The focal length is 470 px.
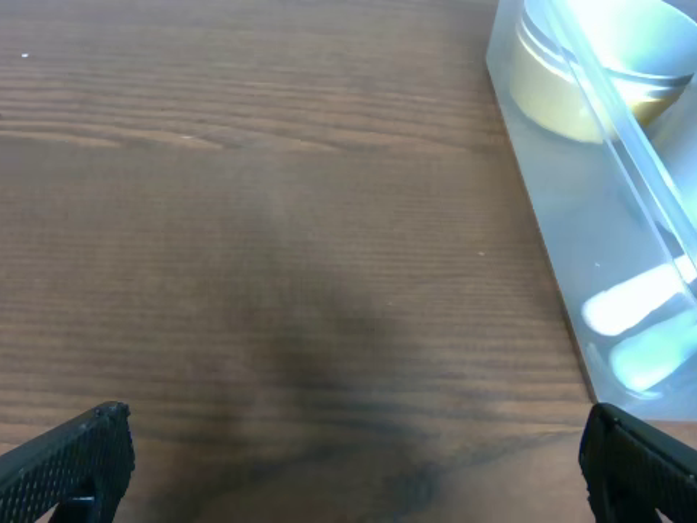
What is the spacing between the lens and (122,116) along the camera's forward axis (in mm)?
305

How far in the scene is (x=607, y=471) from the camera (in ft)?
0.265

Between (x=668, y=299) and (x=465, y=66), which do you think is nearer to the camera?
(x=668, y=299)

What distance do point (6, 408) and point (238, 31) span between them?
31.1cm

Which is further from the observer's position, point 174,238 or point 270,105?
point 270,105

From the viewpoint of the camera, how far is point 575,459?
0.658ft

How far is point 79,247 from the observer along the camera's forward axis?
24.4cm

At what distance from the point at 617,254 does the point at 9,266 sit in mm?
282

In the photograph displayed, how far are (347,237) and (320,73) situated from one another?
0.156m

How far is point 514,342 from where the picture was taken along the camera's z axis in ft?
0.759

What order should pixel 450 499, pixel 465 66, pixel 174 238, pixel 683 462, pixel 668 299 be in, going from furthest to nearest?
pixel 465 66
pixel 174 238
pixel 450 499
pixel 668 299
pixel 683 462

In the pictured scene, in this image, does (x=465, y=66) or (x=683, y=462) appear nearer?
(x=683, y=462)

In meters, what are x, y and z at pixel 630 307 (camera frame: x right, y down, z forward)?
(0.113, 0.018, 0.187)

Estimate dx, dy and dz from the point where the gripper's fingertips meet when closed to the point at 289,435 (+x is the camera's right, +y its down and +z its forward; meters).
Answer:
(-0.024, 0.039, 0.102)

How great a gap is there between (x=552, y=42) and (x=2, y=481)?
0.275 metres

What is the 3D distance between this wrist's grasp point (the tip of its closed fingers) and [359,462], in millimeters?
110

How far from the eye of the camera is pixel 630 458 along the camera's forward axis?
7.4cm

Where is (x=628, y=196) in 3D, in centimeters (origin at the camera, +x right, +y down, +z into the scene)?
(10.7, -2.5, 17.9)

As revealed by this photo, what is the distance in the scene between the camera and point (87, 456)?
84mm

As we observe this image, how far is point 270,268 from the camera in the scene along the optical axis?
0.807 feet

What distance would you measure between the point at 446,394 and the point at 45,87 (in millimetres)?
323

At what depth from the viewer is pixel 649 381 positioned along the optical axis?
19.1cm

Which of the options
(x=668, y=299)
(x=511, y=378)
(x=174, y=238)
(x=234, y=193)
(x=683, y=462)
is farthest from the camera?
(x=234, y=193)

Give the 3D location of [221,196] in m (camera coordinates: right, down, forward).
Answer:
(-0.073, -0.037, 0.272)

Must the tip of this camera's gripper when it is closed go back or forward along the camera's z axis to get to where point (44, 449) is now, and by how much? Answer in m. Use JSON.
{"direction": "back", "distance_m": 0.021}

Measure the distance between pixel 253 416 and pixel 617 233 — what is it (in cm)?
16.8

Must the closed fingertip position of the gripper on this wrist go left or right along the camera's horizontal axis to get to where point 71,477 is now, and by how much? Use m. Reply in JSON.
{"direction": "left", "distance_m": 0.047}
